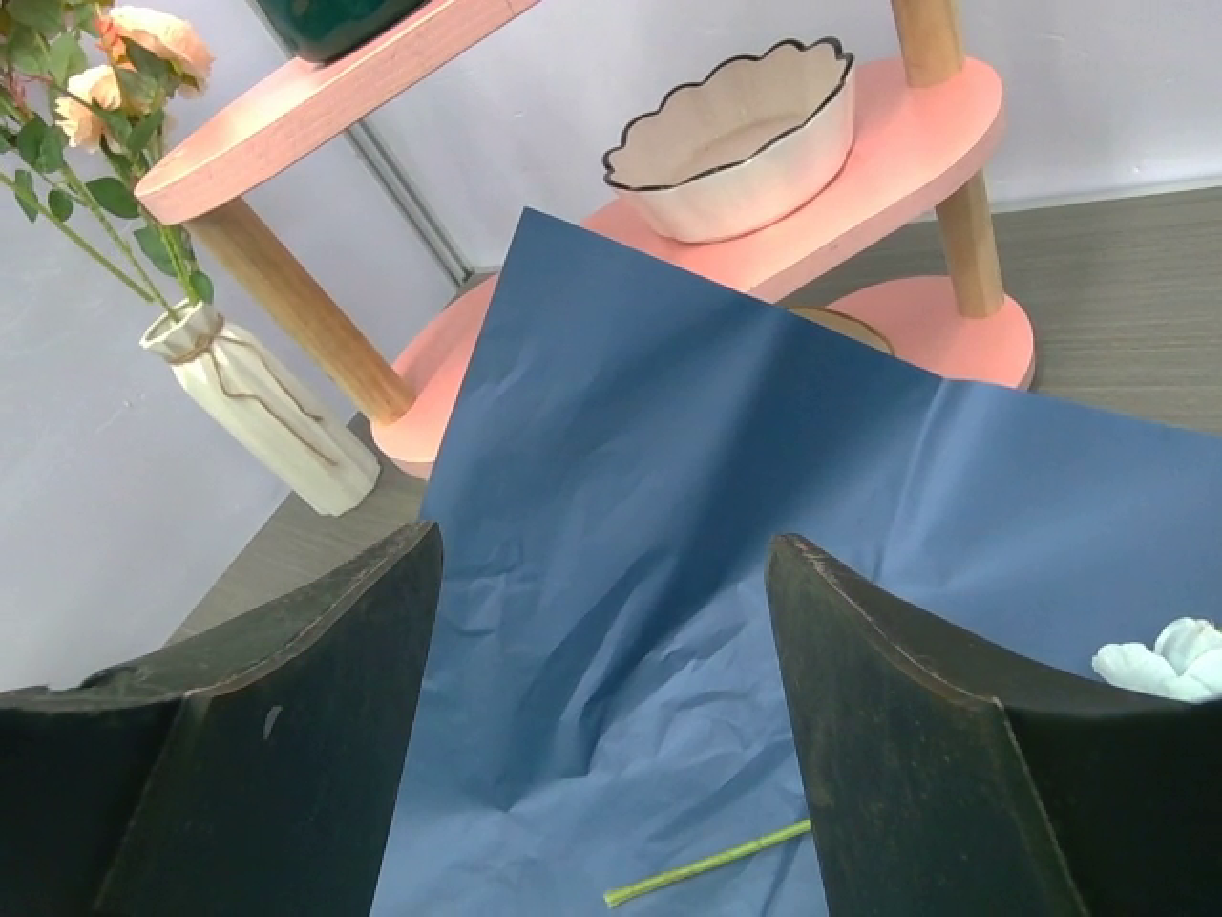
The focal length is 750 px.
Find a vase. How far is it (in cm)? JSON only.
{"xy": [226, 371], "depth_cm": 65.0}
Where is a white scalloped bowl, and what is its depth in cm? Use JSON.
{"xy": [715, 180], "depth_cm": 35.6}
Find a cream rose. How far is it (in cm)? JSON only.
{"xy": [96, 85], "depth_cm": 56.0}
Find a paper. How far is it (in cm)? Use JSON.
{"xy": [655, 421], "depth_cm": 37.5}
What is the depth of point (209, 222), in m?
0.34
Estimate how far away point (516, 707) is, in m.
0.42
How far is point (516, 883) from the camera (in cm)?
41.5
